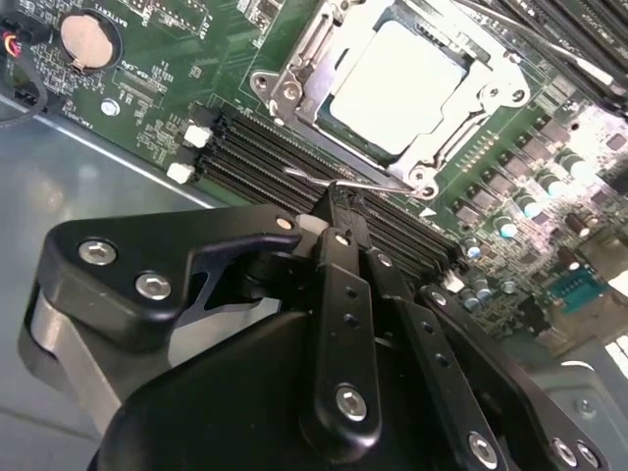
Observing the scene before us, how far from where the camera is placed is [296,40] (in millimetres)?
155

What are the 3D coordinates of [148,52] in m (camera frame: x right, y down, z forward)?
(-0.068, -0.075, 0.160)

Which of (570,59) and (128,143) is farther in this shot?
(128,143)

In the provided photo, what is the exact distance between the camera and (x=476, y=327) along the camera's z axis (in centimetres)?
11.1

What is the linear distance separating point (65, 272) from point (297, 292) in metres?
0.059

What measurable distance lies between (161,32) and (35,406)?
265 millimetres

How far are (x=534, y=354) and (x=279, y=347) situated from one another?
20.7 cm

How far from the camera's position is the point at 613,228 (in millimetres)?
197

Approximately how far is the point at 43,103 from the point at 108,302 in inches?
5.36

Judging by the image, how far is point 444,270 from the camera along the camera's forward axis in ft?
0.683

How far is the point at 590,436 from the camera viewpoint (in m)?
0.170

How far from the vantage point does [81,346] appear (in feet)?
0.214

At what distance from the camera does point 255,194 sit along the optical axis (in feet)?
0.634

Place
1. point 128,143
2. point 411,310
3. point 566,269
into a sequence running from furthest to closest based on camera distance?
point 566,269
point 128,143
point 411,310

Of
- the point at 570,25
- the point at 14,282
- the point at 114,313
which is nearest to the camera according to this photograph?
the point at 114,313

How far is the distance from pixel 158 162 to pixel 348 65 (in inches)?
3.98

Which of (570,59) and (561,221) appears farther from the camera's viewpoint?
(561,221)

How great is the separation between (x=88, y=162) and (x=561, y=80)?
0.672 feet

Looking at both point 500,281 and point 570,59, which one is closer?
point 570,59

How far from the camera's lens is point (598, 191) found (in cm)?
18.9

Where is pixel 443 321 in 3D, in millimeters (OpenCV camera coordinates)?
(36, 24, 108)

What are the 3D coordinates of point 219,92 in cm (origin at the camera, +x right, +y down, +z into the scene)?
(-4.0, -6.1, 16.8)

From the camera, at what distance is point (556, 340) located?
214mm
